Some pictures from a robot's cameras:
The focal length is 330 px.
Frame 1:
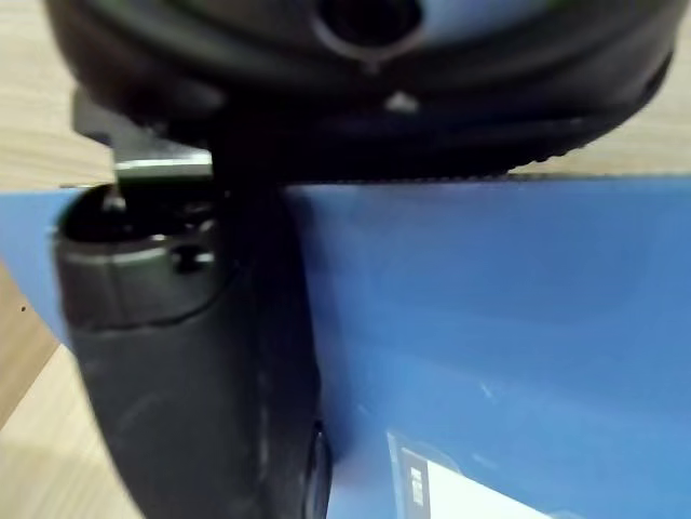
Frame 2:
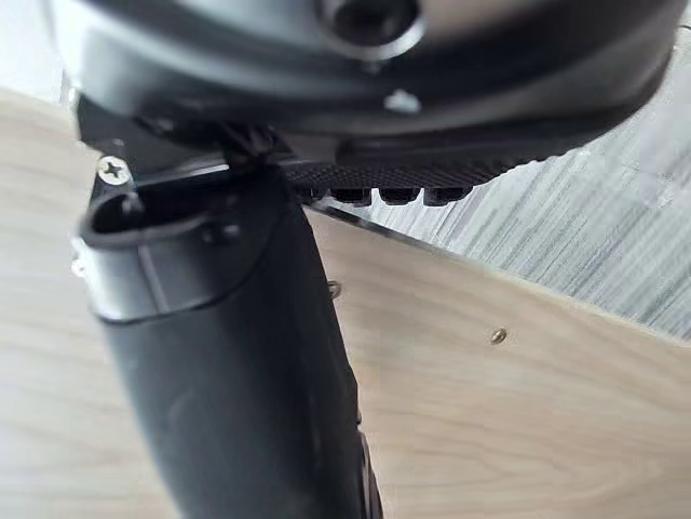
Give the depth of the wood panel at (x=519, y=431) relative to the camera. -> About 7.6 inches.
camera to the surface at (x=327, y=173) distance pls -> About 2.9 inches.
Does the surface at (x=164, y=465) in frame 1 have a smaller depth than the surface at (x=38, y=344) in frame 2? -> Yes.
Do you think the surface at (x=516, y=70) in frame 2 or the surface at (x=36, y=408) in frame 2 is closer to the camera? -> The surface at (x=516, y=70) in frame 2.
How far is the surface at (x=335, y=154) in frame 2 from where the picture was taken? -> About 2.5 inches.
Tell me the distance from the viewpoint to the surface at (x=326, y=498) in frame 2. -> About 2.5 inches.
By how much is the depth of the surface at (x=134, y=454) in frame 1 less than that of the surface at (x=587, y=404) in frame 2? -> 5.0 inches.
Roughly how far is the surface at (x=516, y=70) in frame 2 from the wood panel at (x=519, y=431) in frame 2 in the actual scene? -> About 8.2 inches.
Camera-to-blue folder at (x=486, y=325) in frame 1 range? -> About 2.3 inches.
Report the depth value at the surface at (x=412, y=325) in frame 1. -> About 2.5 inches.
